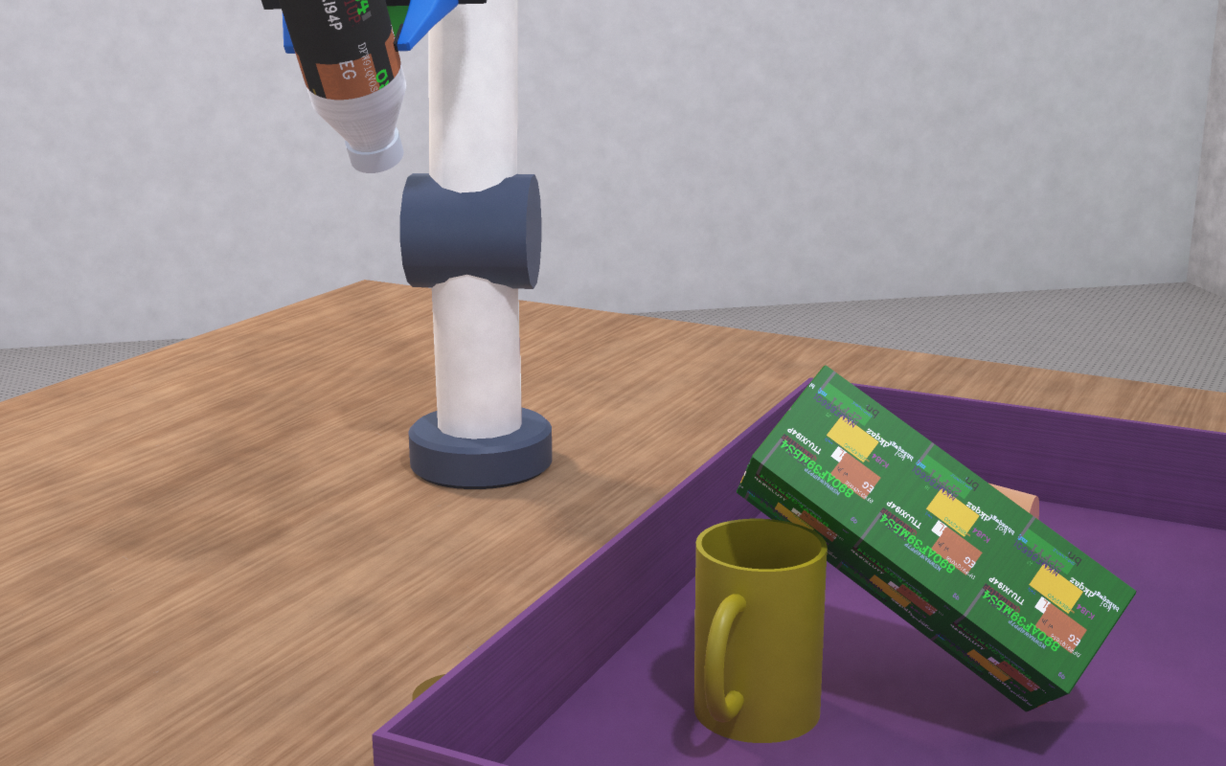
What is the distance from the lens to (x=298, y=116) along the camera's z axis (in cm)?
405.6

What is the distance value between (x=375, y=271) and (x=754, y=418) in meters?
3.055

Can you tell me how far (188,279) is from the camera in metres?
4.129

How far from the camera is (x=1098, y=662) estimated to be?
86.6cm

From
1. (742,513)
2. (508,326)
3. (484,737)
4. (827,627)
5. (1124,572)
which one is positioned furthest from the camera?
(508,326)

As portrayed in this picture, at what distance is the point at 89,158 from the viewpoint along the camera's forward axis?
3.982 metres

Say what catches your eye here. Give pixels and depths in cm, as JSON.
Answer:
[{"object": "bottle", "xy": [351, 74], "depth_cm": 74.3}, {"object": "box", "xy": [936, 542], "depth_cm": 76.4}]

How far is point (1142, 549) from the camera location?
1021 mm

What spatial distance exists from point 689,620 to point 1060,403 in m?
0.570

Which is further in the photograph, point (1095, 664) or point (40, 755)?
point (1095, 664)

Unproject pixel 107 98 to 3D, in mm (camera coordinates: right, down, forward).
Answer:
(-1369, -772, 3945)

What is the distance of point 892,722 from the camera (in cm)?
80.2

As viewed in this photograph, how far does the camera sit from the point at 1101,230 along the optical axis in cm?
463.6

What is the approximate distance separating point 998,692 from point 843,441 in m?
0.182

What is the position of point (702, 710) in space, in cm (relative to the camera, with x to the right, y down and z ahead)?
(4.9, 18.0, 79.9)

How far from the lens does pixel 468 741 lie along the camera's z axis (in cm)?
73.0

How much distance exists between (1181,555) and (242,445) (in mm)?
752
